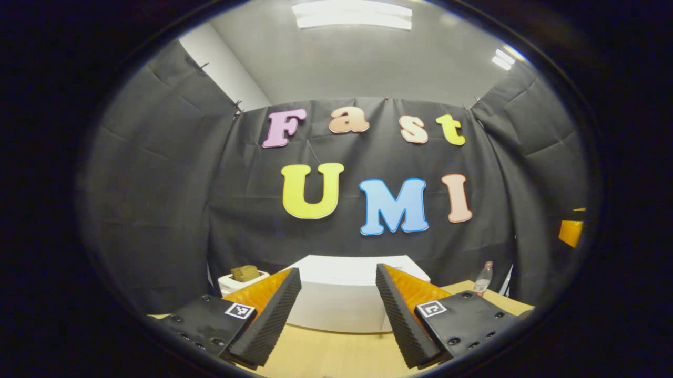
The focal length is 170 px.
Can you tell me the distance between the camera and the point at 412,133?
37.88 inches

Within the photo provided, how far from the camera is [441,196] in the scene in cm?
82.9

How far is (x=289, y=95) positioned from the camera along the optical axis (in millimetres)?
2408

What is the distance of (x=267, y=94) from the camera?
235.2 cm

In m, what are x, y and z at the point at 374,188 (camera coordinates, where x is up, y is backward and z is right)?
(0.026, -0.893, 0.208)

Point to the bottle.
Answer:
(482, 279)

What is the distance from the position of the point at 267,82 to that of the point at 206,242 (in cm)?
281.3

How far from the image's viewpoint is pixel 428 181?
0.869 m

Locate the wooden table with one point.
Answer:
[336,357]

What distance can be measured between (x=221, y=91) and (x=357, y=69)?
1885mm

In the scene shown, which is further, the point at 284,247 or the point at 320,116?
the point at 320,116

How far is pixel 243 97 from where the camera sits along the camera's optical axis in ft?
5.864

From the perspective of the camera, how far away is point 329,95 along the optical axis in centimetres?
235.5

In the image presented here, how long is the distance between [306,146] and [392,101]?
79.2 centimetres

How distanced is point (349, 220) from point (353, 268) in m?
0.368

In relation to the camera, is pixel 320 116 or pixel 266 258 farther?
pixel 320 116

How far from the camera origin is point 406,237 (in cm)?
78.8

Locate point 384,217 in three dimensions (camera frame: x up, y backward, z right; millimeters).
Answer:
(-150, -840, 254)
